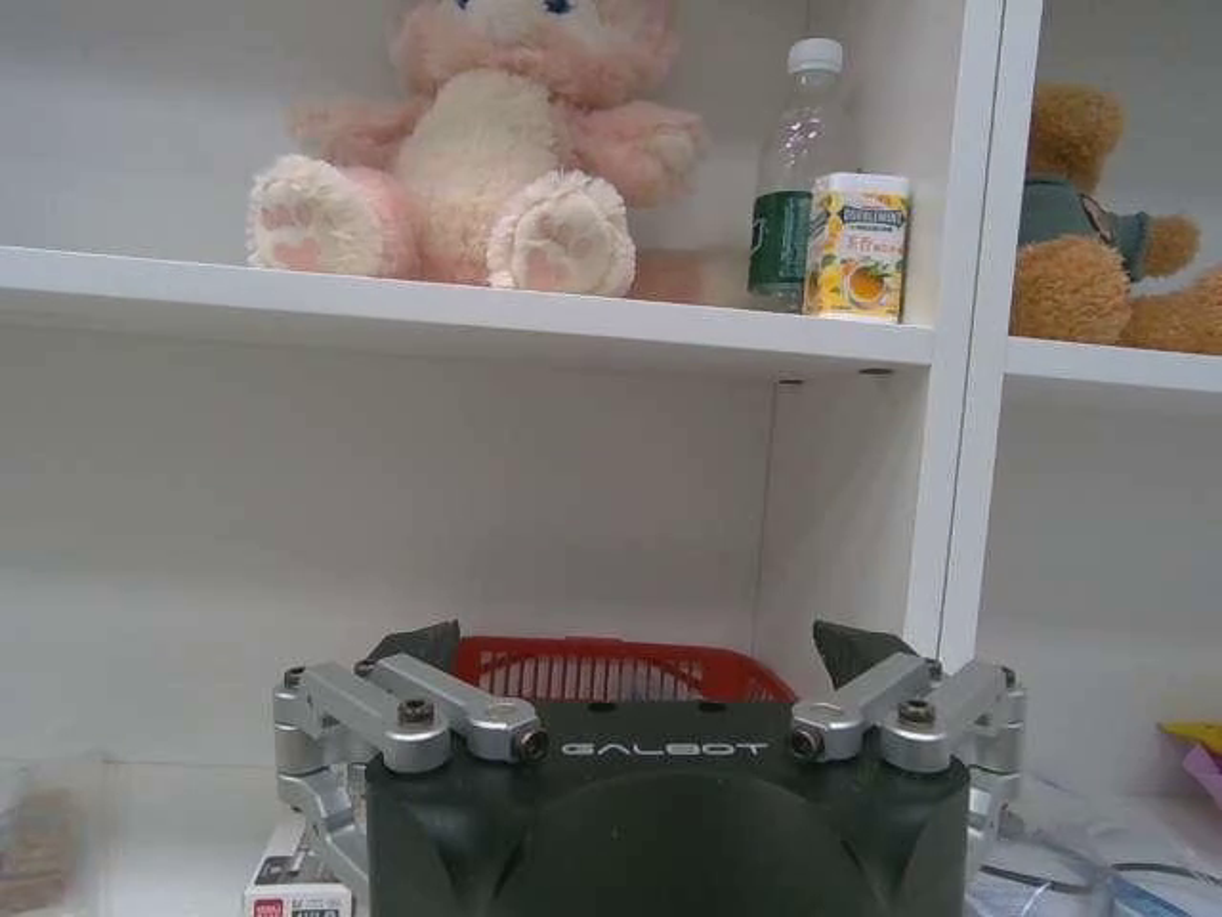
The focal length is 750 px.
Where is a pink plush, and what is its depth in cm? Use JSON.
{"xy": [499, 180], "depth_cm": 42.0}
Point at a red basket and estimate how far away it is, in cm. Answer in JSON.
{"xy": [510, 667], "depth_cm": 57.6}
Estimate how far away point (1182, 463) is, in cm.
62.6
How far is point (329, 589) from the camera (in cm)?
57.1
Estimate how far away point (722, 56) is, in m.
0.563
